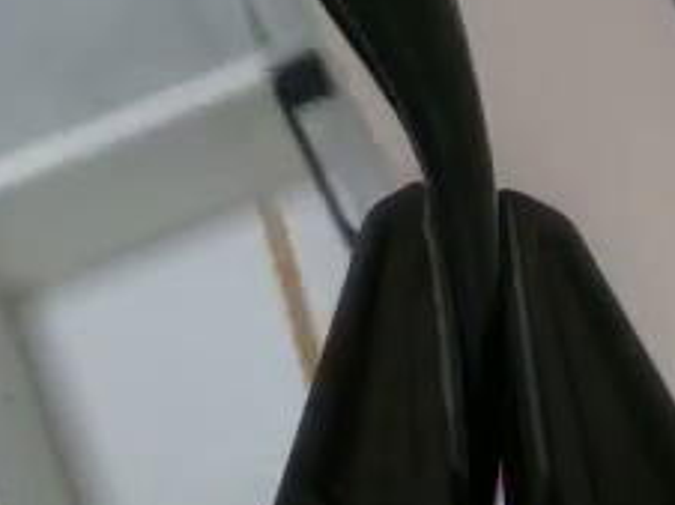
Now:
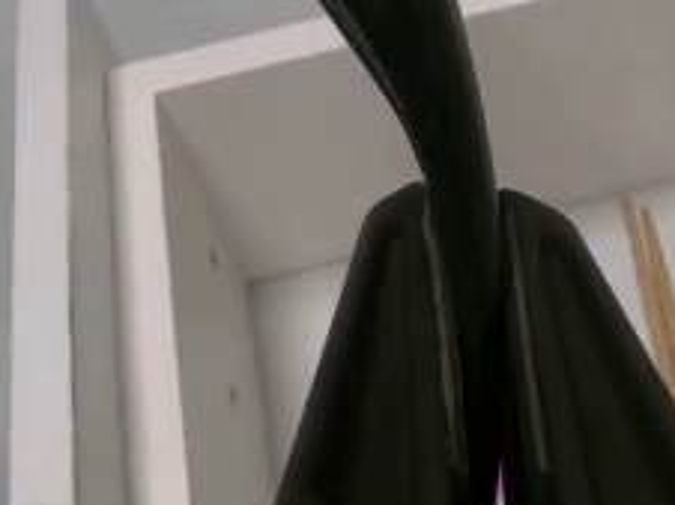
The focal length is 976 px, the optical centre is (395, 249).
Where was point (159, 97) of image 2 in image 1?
out of view
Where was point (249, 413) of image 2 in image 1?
[27, 404]
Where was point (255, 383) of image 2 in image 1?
[28, 386]
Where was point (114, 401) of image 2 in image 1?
out of view
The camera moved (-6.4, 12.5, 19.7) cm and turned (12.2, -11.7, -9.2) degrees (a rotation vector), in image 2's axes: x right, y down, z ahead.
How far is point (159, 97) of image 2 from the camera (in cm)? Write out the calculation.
Same point in image 1: out of view, so can't triangulate
Depth by eye ≈ 35.0 cm
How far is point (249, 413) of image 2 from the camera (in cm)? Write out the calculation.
Same point in image 1: (27, 404)
Lens distortion: small
Corrected for the turn = (27, 404) rotated by (-12.2, 11.7, 9.2) degrees = (192, 566)
Shift in y = 566 - 413 = 153 px
Pixels from centre = 566 - 249 = 317 px
Depth = (focal length · move down - pixels from centre · move ahead) / shift = (976 · 12.5 - 317 · 19.7) / 153 = (12200 - 6244.9) / 153 = 5955.1 / 153 = 38.9 cm
